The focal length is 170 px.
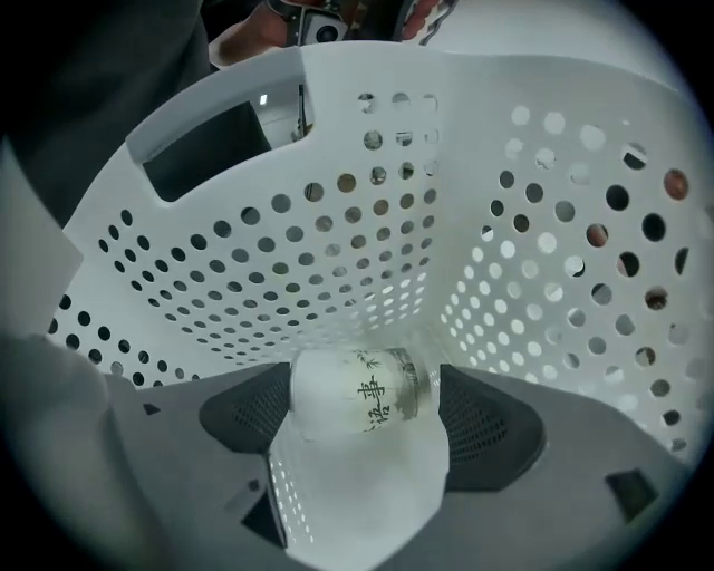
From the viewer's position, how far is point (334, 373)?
86 millimetres

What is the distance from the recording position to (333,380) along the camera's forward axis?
8.3cm
